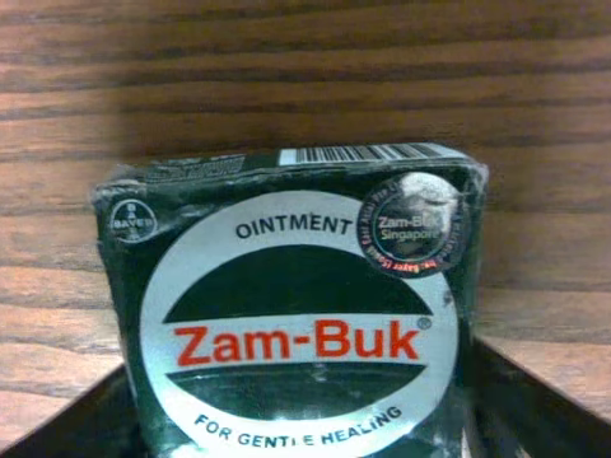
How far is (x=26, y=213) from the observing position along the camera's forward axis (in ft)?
0.296

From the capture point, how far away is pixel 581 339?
0.101m

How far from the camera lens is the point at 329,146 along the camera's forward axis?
0.086 metres

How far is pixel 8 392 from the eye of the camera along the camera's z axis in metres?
0.106

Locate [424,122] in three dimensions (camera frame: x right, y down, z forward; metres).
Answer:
(0.024, -0.022, 0.084)

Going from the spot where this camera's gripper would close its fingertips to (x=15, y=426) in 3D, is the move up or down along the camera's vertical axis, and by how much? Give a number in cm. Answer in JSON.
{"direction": "down", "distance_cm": 1.9}

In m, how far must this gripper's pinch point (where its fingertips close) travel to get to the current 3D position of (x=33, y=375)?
0.068

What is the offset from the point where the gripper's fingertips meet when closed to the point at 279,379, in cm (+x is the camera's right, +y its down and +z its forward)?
(-0.2, -0.9, -2.6)

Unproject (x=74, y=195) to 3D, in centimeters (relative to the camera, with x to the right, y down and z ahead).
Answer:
(-5.1, -0.7, 8.9)

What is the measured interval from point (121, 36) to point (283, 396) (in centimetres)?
7.4

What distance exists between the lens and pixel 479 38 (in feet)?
0.261

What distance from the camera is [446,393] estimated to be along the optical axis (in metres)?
0.071

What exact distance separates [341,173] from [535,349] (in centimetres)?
7.4

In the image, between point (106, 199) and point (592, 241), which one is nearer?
point (106, 199)

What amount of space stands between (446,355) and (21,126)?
9.5 cm

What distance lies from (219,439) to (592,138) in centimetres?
9.3

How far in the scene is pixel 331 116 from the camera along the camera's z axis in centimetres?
8.4

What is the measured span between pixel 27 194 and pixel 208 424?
0.208 feet

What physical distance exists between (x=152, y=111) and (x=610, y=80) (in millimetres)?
92

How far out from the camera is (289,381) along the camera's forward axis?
0.069 meters

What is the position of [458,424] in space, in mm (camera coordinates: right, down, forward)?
(27, 35, 73)

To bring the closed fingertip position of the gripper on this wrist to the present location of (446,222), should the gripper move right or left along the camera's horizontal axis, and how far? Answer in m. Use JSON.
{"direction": "right", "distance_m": 0.024}

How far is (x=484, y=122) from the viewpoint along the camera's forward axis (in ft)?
0.277

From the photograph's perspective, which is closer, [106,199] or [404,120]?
[106,199]
